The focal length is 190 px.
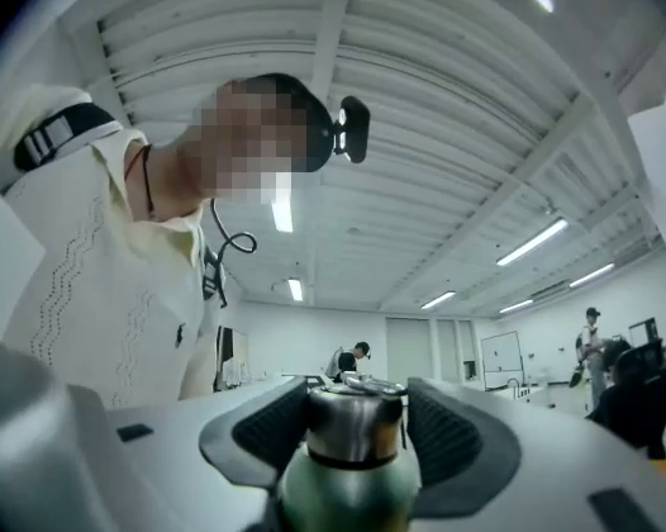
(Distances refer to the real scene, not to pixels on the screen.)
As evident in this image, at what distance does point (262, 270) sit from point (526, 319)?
22.143 feet

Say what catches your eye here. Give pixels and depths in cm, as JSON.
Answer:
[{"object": "steel lid", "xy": [355, 422], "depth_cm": 6.6}]

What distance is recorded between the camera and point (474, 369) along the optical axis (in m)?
3.718

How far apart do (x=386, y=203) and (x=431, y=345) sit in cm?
377.0

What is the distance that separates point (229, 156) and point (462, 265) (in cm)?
352.8

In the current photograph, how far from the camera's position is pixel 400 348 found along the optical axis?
13.447 ft

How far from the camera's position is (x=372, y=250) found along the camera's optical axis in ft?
9.577

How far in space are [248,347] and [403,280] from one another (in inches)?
148.15

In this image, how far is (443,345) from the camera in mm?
4022

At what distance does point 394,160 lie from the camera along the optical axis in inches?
62.48

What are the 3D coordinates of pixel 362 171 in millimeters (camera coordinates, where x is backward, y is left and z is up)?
(-1752, -270, 920)

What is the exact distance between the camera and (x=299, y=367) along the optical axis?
394.4 cm

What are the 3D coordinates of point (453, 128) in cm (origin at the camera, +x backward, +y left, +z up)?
(-120.9, -94.9, 116.0)

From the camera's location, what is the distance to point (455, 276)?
3.192 m

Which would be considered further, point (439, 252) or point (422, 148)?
point (439, 252)

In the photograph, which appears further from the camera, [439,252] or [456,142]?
[439,252]

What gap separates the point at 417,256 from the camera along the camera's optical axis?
293.9 cm

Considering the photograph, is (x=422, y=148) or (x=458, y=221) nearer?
(x=422, y=148)
